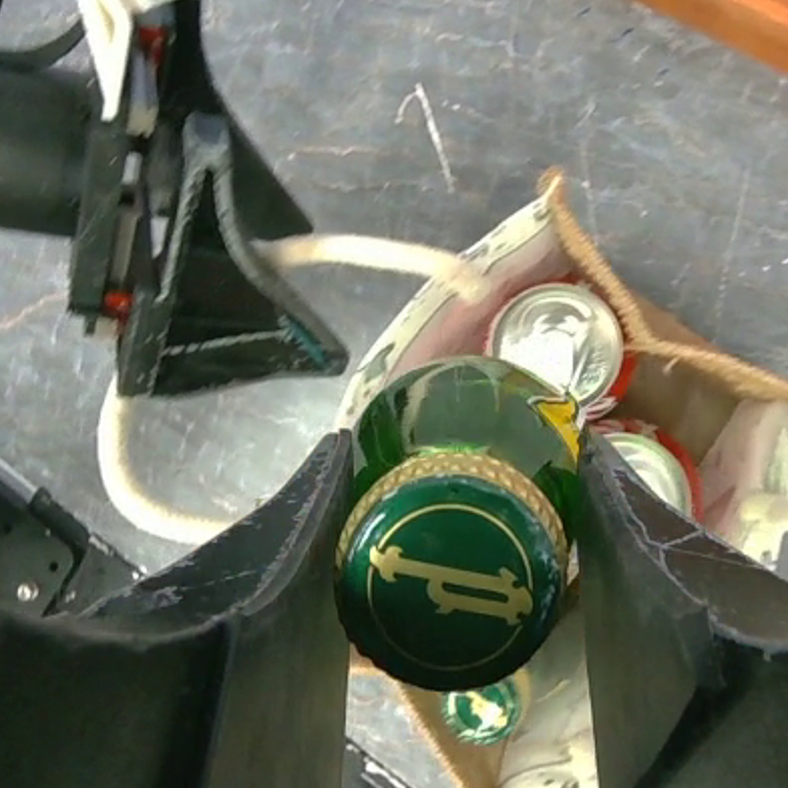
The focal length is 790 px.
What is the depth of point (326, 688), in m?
0.096
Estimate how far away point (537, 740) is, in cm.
30.5
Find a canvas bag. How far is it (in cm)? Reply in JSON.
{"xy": [529, 786], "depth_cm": 28.3}
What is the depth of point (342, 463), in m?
0.126
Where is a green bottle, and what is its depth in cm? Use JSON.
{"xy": [453, 541], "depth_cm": 10.7}
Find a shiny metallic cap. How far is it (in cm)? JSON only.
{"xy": [555, 330], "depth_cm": 31.7}
